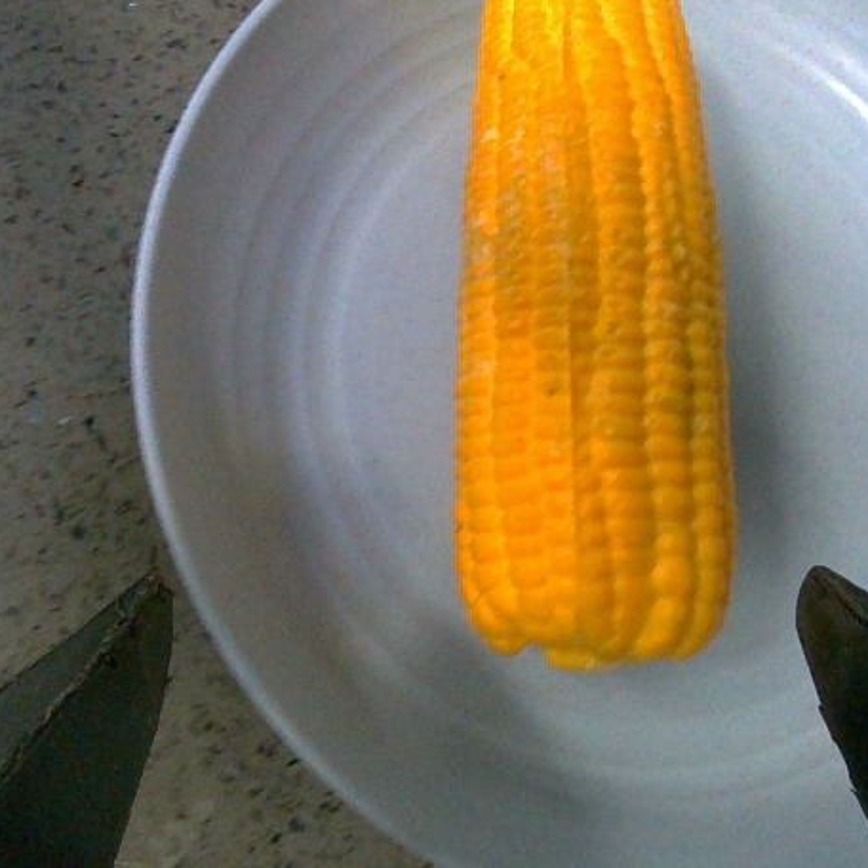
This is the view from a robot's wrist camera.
**Does the corn seen at <594, 457> lie closer than 2 centimeters to the tips of the claw? (Y/N)**
N

